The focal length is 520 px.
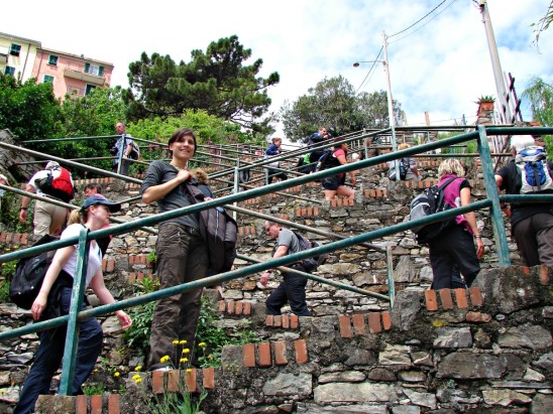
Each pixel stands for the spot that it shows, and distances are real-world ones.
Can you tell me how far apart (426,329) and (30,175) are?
10326 mm

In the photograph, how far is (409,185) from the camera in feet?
22.8

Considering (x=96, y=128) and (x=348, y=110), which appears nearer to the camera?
(x=96, y=128)

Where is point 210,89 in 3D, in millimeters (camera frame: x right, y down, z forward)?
(-2808, -5015, 22069)

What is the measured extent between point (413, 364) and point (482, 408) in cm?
35

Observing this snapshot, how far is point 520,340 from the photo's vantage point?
2481 millimetres

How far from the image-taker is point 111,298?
3300 mm

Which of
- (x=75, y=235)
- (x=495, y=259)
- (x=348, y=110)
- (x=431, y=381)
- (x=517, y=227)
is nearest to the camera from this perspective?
(x=431, y=381)

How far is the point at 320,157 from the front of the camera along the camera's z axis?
27.8ft

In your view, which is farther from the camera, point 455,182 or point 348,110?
point 348,110

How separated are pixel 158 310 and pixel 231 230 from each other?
74cm

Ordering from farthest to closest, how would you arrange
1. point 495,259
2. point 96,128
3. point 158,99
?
point 158,99 → point 96,128 → point 495,259

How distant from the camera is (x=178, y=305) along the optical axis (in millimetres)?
3054

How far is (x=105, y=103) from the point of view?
2227 centimetres

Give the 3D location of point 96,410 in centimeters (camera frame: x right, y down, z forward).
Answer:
(-88, 100, 256)

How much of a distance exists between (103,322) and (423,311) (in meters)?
2.87

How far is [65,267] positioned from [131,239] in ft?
13.7

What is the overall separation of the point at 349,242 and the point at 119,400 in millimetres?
1387

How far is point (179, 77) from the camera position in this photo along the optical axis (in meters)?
22.8

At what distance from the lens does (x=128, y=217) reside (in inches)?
337

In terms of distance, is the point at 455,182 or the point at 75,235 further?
the point at 455,182

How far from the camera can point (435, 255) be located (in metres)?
3.75

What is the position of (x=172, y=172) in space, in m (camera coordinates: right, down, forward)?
(-0.73, -0.24, 3.62)
